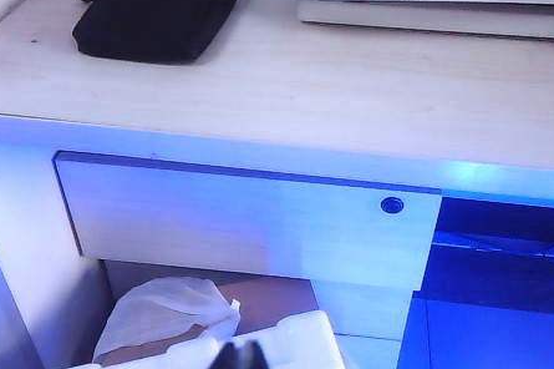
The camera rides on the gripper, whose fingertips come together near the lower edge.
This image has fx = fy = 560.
### Please find the distance between the soft black pouch at (156, 6) and the gripper's fingertips. Tell me briefly.
That's about 398 mm.

